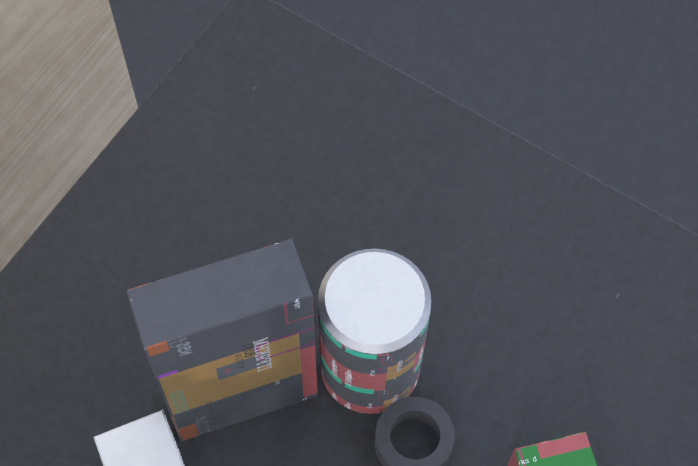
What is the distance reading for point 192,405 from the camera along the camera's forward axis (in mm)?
764

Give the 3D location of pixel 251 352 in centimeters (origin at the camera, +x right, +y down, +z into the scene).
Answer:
(-5.6, 6.8, 71.9)

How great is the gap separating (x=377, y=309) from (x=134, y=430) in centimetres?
17.3

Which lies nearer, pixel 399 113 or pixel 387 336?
pixel 387 336

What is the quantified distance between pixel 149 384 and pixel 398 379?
0.174m

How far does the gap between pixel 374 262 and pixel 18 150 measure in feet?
1.770

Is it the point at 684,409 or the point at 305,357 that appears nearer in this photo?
the point at 305,357

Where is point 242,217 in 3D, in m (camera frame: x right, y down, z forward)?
(-0.075, -0.011, 0.887)

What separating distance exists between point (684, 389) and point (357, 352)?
0.248 metres

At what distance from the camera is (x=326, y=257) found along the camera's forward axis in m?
0.874

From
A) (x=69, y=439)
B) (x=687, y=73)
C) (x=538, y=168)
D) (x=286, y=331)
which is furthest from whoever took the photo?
(x=687, y=73)

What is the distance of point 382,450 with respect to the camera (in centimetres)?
79.7

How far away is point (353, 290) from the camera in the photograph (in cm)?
73.2

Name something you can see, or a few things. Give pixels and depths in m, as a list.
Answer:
- box (230, 338): 0.688 m

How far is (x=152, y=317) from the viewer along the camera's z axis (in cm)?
66.8

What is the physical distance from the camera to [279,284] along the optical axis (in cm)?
67.7

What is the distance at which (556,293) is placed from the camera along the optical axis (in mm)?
864

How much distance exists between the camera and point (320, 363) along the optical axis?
0.830m
